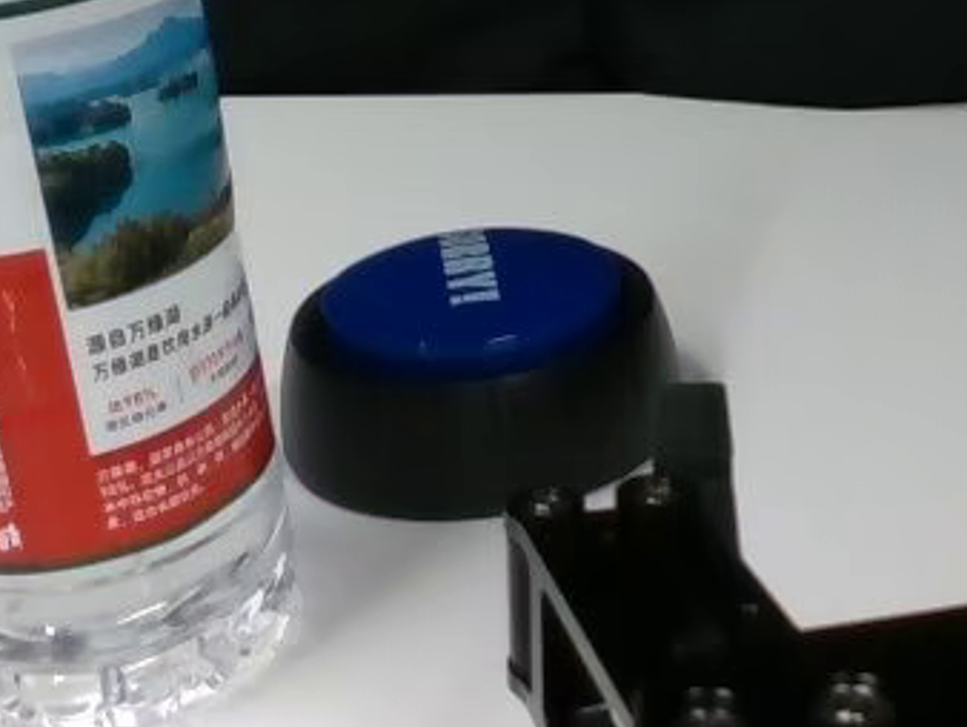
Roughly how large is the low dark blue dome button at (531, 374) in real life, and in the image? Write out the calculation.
True size ~ 8.0 cm
Endpoints: (284, 374), (668, 374)
Size in pixels = 668 - 284 = 384 px
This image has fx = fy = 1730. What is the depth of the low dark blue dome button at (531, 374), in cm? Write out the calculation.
Distance = focal length * true size / size in pixels = 1730 * 8.0 / 384 = 36.0 cm
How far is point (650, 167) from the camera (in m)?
0.541
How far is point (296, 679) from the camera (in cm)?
29.9
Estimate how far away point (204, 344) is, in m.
0.277
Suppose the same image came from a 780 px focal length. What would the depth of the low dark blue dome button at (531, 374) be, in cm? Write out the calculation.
Distance = focal length * true size / size in pixels = 780 * 8.0 / 384 = 16.2 cm
